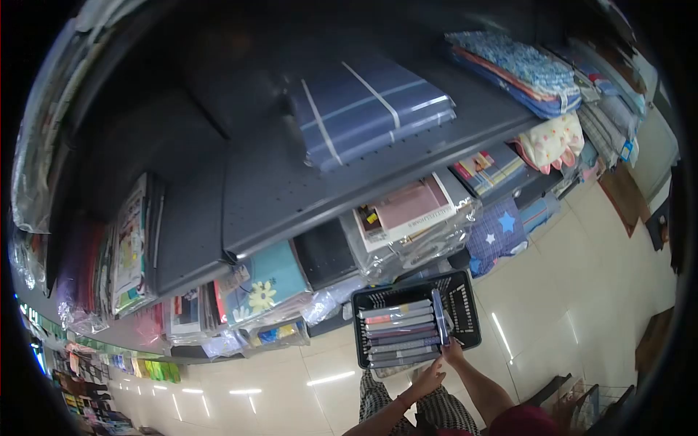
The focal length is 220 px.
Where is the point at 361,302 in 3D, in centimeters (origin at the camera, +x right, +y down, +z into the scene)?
(6.5, 37.9, 90.3)

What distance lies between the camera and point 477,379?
357mm

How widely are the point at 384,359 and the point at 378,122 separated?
71.9 centimetres

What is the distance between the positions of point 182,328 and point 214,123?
0.702 meters

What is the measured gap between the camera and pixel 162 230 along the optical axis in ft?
1.412

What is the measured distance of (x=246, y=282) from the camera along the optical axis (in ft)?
1.837

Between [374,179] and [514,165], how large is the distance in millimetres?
566

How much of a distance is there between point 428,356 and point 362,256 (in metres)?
0.481

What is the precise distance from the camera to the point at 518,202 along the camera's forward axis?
0.794 m

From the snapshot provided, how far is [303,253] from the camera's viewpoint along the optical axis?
27.19 inches

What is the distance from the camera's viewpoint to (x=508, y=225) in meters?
0.701

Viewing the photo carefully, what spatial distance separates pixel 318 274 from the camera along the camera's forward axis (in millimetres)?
628

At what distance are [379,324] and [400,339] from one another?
9.4 centimetres

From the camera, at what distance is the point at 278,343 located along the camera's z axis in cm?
115.3

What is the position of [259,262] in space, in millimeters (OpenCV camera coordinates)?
(-244, 136, 584)

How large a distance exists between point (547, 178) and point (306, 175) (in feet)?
3.941

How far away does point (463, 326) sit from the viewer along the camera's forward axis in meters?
0.746

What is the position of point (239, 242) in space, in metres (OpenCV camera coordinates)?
(-0.176, 0.046, 0.334)
